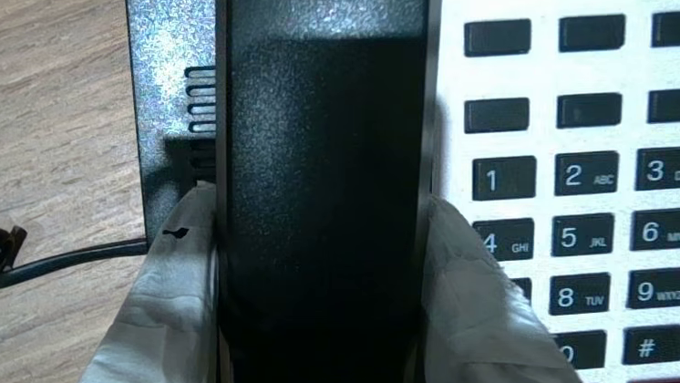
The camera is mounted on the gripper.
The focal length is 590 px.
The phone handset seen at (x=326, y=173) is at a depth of 113 mm.
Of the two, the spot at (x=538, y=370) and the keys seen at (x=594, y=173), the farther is the keys seen at (x=594, y=173).
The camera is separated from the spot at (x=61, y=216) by 168 mm.
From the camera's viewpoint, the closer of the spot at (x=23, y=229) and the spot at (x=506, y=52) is the spot at (x=506, y=52).
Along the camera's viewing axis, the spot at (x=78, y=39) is 170 mm out.
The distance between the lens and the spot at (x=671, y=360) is 162 mm.
